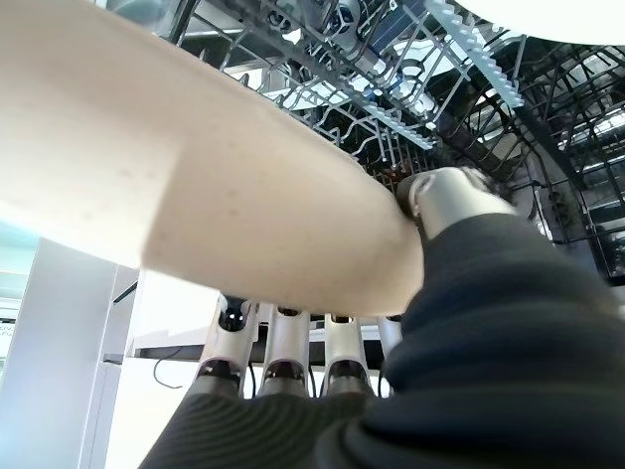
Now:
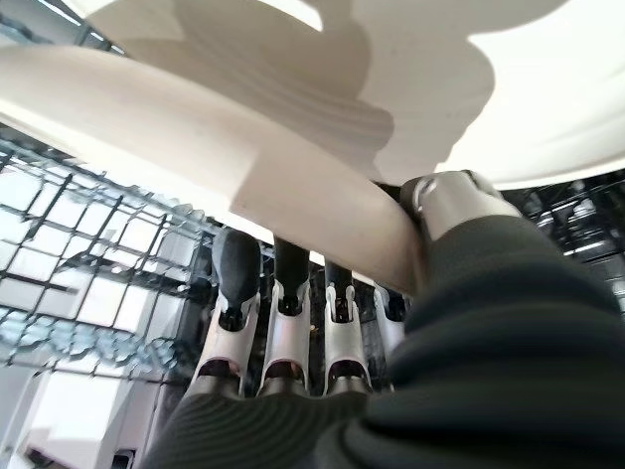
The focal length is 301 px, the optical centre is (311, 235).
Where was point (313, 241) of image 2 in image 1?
moved
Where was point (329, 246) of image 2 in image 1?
moved
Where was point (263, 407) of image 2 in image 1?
on the gripper
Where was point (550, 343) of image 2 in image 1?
on the gripper
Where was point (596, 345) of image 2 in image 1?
on the gripper
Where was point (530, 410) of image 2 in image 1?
on the gripper
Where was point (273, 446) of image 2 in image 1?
on the gripper
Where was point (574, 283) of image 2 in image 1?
on the gripper
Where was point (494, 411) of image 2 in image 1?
on the gripper
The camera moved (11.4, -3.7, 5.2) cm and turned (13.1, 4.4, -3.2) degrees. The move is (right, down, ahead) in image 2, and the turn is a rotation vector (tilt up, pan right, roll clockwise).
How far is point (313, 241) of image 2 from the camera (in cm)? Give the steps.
In image 1: it moved, so can't triangulate
Estimated depth ≈ 7.3 cm
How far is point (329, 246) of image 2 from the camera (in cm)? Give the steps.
In image 1: it moved, so can't triangulate
Estimated depth ≈ 7.5 cm
